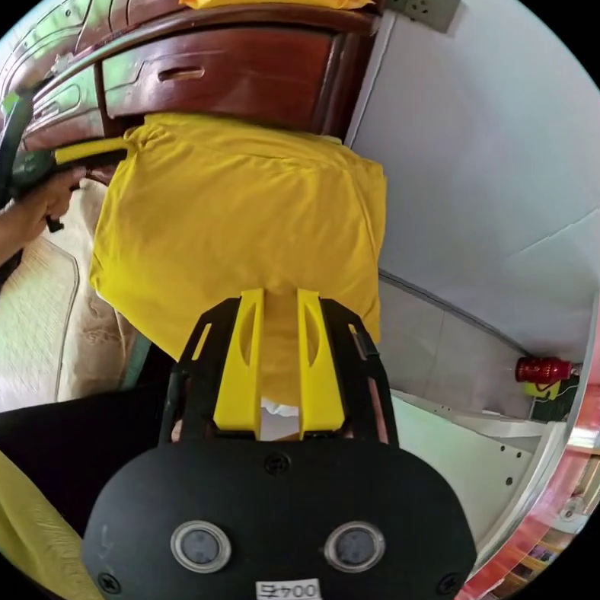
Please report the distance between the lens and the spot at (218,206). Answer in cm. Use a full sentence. Measured from the camera, the spot at (218,206) is 18.1 cm away.
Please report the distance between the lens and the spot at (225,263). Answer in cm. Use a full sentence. Measured from the camera, the spot at (225,263) is 17.9 cm away.
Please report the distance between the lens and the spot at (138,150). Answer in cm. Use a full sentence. Measured from the camera, the spot at (138,150) is 18.1 cm away.
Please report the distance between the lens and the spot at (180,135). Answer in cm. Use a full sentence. Measured from the camera, the spot at (180,135) is 18.1 cm away.
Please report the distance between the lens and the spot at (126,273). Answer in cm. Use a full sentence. Measured from the camera, the spot at (126,273) is 19.4 cm away.
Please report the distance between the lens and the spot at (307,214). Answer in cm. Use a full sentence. Measured from the camera, the spot at (307,214) is 18.3 cm away.
